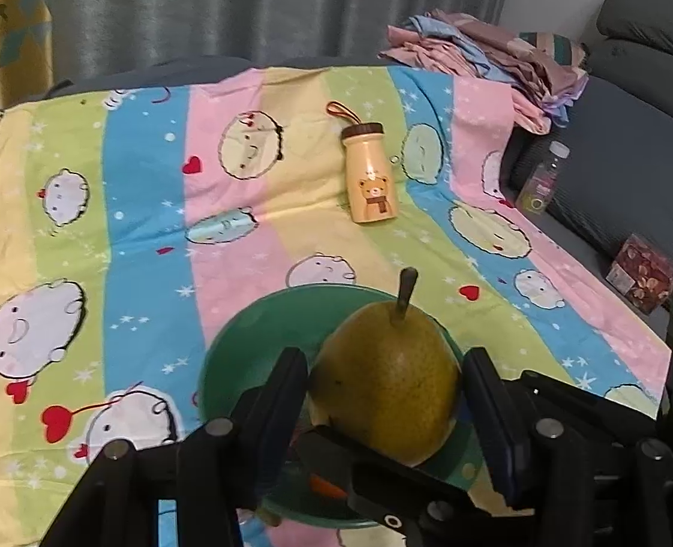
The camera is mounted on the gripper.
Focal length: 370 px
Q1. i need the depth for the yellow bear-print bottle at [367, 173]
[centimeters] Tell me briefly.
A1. Approximately 49.4 cm.

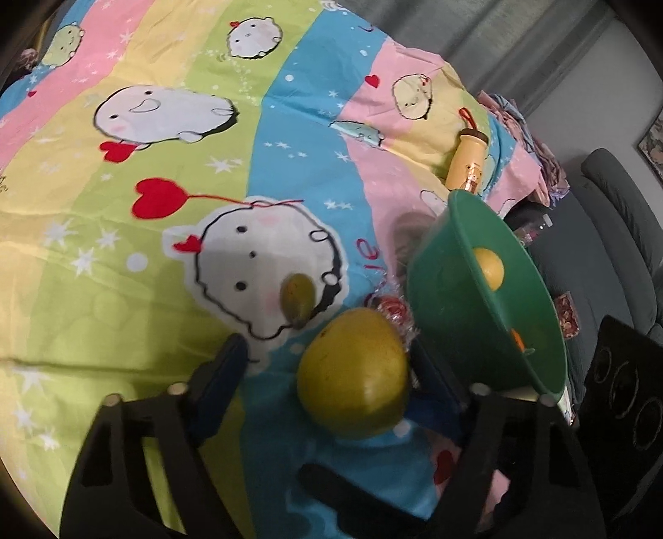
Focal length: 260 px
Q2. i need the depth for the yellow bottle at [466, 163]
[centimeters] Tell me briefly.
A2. Approximately 39.9 cm.

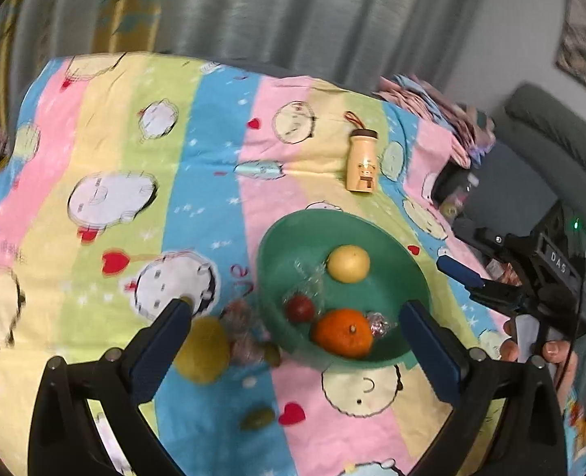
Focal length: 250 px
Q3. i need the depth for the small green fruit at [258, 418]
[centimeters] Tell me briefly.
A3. Approximately 18.0 cm.

